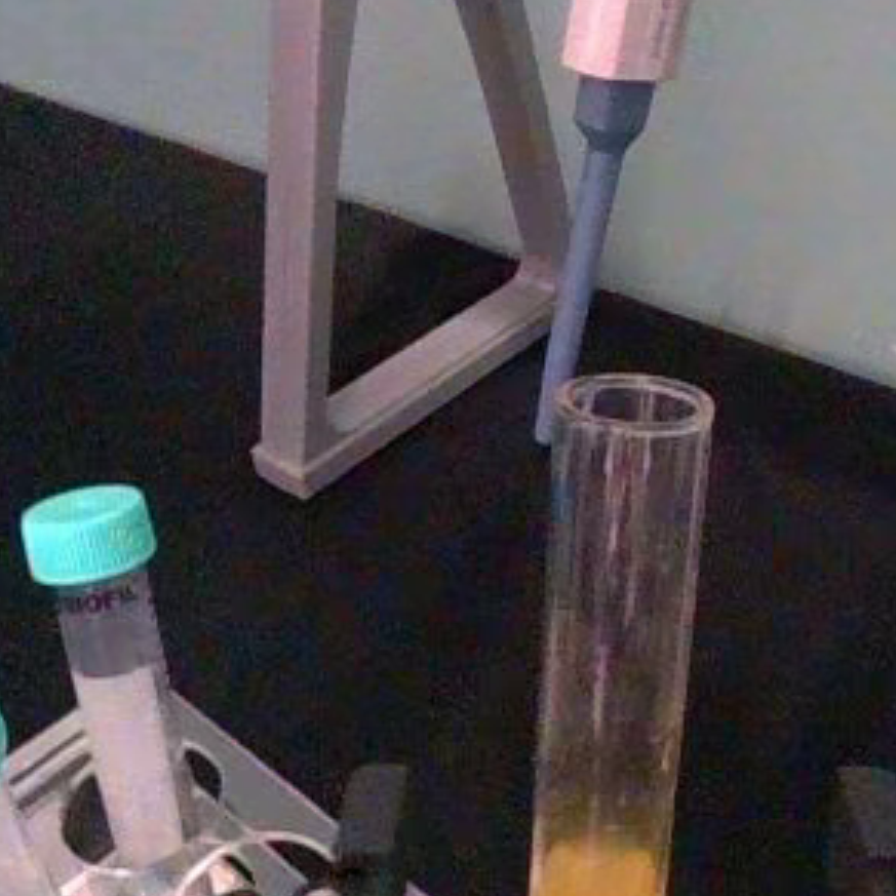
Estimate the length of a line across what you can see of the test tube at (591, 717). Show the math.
True size ≈ 1.7 cm
Edges: (540, 712), (681, 726)
Size in the image = √((681 - 540)² + (726 - 712)²) = 142 px
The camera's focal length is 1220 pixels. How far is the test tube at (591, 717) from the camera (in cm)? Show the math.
Distance from the camera = focal length · true size / size in the image = 1220 · 1.7 / 142 = 14.6 cm
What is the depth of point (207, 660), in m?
0.35
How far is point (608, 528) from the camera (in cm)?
13.6
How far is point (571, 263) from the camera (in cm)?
30.0
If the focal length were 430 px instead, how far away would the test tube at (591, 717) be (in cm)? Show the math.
Distance from the camera = focal length · true size / size in the image = 430 · 1.7 / 142 = 5.1 cm
